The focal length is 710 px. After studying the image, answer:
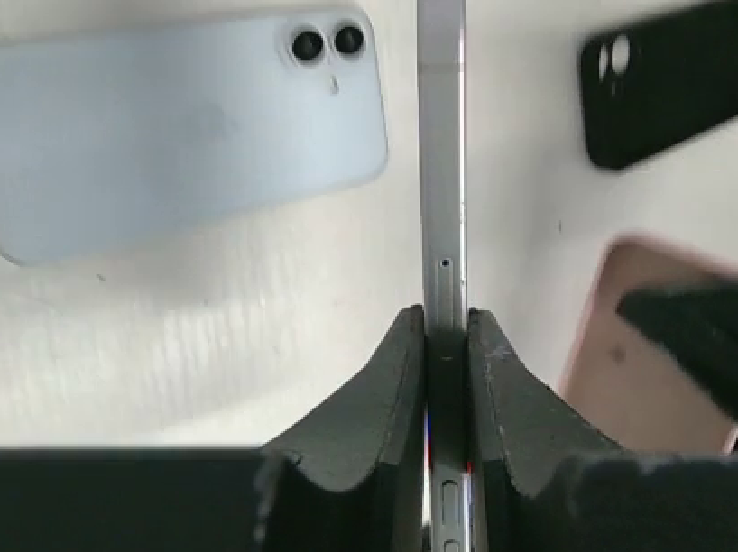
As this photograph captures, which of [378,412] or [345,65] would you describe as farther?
[345,65]

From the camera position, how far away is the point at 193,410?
29.2 cm

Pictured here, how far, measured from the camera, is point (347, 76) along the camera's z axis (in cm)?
28.1

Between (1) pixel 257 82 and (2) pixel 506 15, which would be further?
(2) pixel 506 15

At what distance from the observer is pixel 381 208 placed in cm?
31.1

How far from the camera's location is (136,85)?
0.245m

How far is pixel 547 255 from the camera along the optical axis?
369mm

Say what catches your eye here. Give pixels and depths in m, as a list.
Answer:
- black case (670, 78): 0.378 m

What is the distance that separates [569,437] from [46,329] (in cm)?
22.0

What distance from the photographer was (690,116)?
1.289 ft

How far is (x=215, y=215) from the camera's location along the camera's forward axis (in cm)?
27.1

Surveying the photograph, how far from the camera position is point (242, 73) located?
0.261m

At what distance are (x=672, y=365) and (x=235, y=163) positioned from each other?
0.660ft

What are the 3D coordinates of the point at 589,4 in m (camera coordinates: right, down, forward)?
(0.111, -0.137, 0.340)

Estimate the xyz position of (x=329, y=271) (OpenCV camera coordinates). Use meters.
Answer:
(-0.016, -0.002, 0.306)

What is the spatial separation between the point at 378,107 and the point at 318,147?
0.031m

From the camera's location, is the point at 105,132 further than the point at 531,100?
No

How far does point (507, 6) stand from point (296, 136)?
122 millimetres
